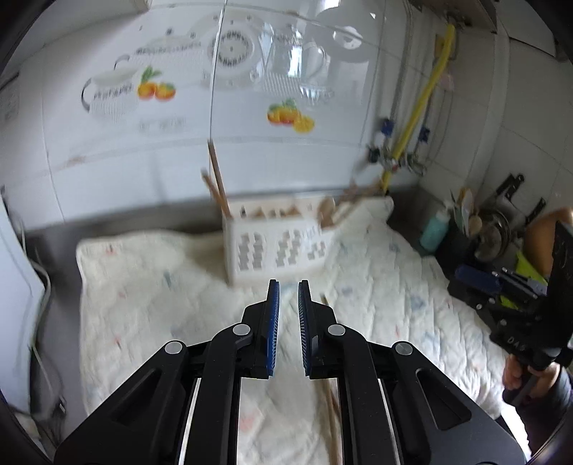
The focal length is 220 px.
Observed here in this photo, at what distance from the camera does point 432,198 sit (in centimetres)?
60.9

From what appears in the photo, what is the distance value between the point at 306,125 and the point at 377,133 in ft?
0.649

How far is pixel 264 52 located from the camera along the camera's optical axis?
0.901 feet

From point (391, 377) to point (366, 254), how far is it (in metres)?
0.467

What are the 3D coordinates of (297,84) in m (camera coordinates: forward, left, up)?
(0.333, -0.016, 0.264)

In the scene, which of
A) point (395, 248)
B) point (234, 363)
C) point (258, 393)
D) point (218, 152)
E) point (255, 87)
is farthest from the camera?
point (395, 248)

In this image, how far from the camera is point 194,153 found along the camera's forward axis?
0.337m

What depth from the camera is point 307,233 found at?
1.152 feet

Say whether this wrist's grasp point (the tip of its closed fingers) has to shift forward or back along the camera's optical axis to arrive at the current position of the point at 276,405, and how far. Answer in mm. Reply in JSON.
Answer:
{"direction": "forward", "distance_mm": 88}

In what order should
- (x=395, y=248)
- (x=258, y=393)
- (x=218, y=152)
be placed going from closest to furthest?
(x=258, y=393)
(x=218, y=152)
(x=395, y=248)

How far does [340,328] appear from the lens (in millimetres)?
79

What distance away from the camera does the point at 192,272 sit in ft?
1.245

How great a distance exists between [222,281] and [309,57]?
0.439m

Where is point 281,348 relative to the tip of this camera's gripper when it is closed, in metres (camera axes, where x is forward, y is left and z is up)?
(0.161, 0.011, -0.136)

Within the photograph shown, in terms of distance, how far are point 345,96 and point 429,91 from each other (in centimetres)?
21.7

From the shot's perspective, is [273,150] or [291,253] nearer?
[291,253]

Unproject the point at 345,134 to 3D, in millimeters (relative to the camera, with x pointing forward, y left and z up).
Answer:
(436, -123, 212)

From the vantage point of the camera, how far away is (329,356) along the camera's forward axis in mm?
68

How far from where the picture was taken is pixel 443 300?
1.289ft

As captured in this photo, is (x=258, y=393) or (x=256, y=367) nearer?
(x=256, y=367)

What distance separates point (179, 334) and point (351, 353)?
0.303 metres

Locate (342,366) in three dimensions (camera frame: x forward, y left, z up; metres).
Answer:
(0.061, -0.018, -0.044)

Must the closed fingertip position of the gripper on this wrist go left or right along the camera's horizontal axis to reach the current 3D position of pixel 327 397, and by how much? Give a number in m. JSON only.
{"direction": "right", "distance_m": 0.053}

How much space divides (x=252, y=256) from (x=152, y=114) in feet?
0.930

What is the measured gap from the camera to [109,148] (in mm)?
256

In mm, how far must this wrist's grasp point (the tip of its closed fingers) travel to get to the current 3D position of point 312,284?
286
